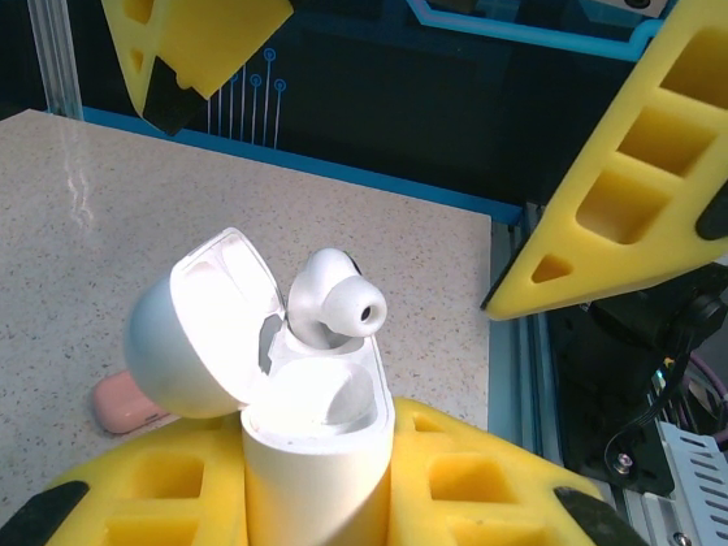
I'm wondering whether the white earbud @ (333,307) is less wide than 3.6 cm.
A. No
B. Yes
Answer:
B
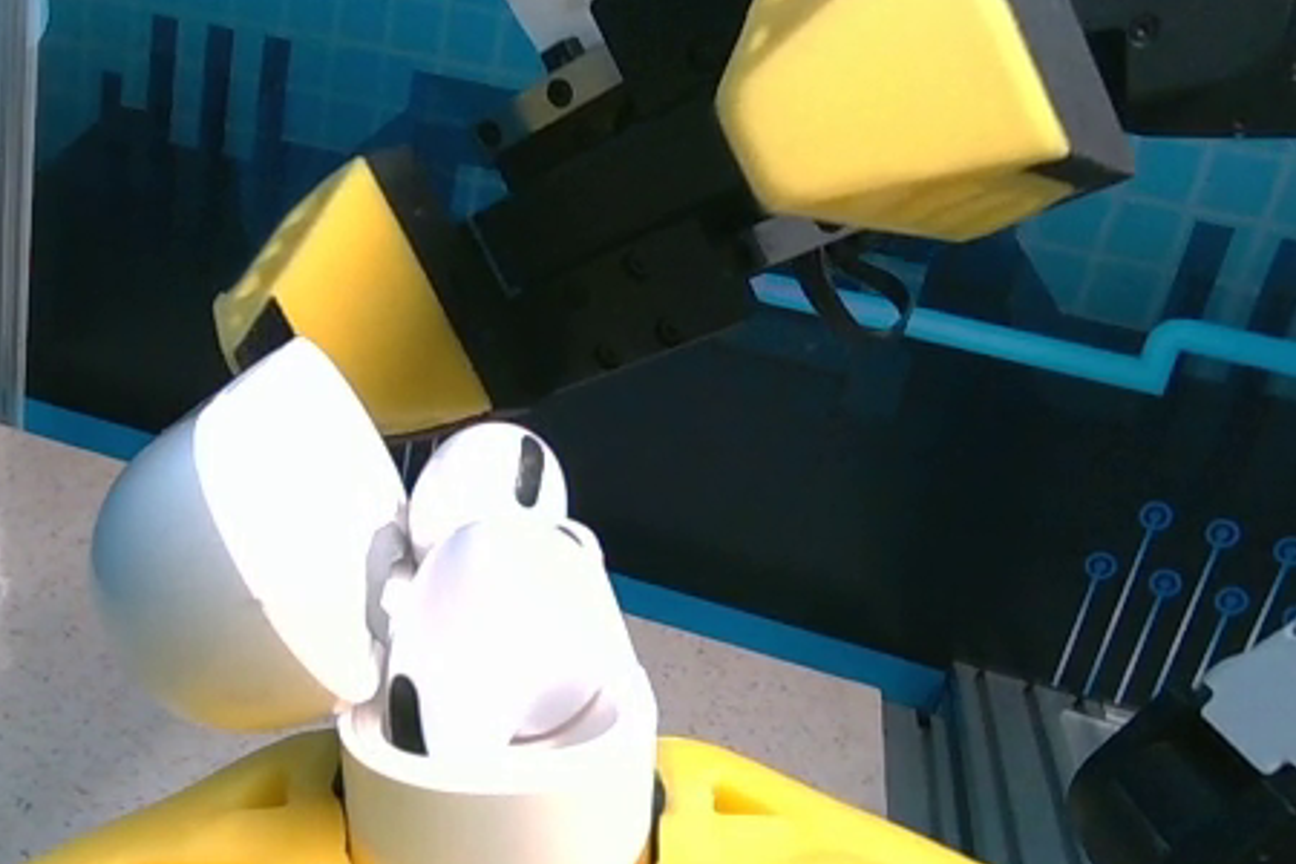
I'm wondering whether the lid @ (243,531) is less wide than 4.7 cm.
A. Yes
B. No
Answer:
A
